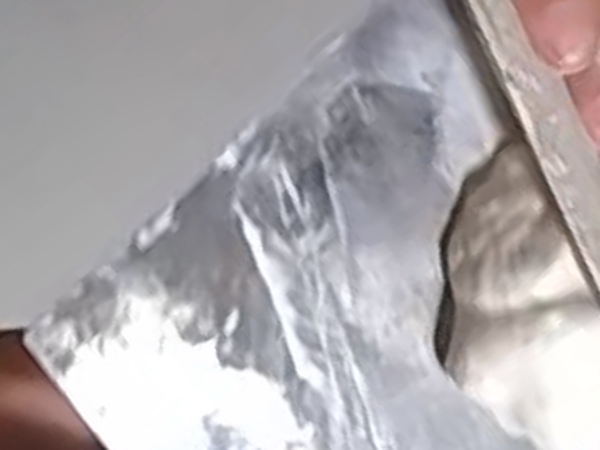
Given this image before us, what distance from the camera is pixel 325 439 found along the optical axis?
22.8cm

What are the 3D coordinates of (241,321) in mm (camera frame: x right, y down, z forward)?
(-10, 17, 216)

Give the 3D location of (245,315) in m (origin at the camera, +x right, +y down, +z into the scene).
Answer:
(-0.009, 0.015, 0.216)

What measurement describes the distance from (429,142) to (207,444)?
65 millimetres

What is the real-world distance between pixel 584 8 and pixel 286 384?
0.283 feet

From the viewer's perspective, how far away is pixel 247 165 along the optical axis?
20.8 cm

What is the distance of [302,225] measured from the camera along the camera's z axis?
0.215 metres

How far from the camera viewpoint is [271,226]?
21.3 cm

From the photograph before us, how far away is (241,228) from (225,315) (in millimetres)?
16

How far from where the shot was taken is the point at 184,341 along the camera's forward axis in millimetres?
214

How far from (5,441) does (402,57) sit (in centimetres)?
9.8

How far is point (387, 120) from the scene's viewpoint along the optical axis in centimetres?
21.6

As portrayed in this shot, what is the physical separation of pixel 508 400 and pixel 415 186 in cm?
4.1

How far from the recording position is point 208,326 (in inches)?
8.45

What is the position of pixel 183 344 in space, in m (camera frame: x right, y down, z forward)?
(-0.020, 0.020, 0.215)

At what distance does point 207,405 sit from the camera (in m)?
0.219

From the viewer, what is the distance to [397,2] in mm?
213
